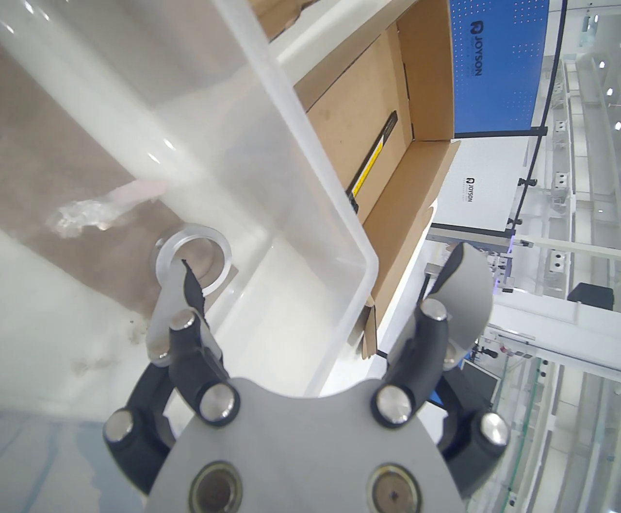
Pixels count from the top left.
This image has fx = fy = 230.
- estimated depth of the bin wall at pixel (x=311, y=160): 94 mm
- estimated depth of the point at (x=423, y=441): 51 mm
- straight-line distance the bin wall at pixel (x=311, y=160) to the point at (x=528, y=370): 5836 mm
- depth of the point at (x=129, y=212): 127 mm
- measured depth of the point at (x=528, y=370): 3839 mm
